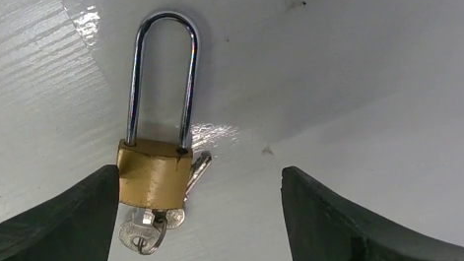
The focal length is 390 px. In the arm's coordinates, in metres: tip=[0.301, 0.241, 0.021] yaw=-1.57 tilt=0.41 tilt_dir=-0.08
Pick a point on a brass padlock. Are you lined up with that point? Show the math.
Brass padlock: at (155, 167)
Where the gripper would land: (198, 153)
Offset right in the image ≈ -0.018 m
Offset up in the image ≈ 0.000 m
Image right, in the arm's axes = (cos(yaw), sin(yaw)) = (cos(-1.57), sin(-1.57)) = (0.001, -1.000)
Image up, in the arm's axes = (-sin(yaw), cos(yaw)) = (1.000, 0.001)
Move = offset right × image right + offset up × image up = -0.018 × (0.001, -1.000) + 0.000 × (1.000, 0.001) = (0.000, 0.018) m
Target = tip + move = (0.301, 0.241) + (0.000, 0.018) = (0.301, 0.259) m
Length of the move = √(0.000² + 0.018²) = 0.018 m
Lined up (within 0.02 m)? 0.018 < 0.02, so yes
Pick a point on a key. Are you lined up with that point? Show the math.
Key: at (174, 217)
Where the gripper would land: (198, 153)
Offset right in the image ≈ -0.012 m
Offset up in the image ≈ -0.034 m
Image right, in the arm's axes = (cos(yaw), sin(yaw)) = (cos(-1.57), sin(-1.57)) = (0.001, -1.000)
Image up, in the arm's axes = (-sin(yaw), cos(yaw)) = (1.000, 0.001)
Move = offset right × image right + offset up × image up = -0.012 × (0.001, -1.000) + (-0.034) × (1.000, 0.001) = (-0.034, 0.012) m
Target = tip + move = (0.301, 0.241) + (-0.034, 0.012) = (0.267, 0.253) m
Length of the move = √((-0.034)² + 0.012²) = 0.036 m
Lined up (within 0.02 m)? 0.036 ≥ 0.02, so no
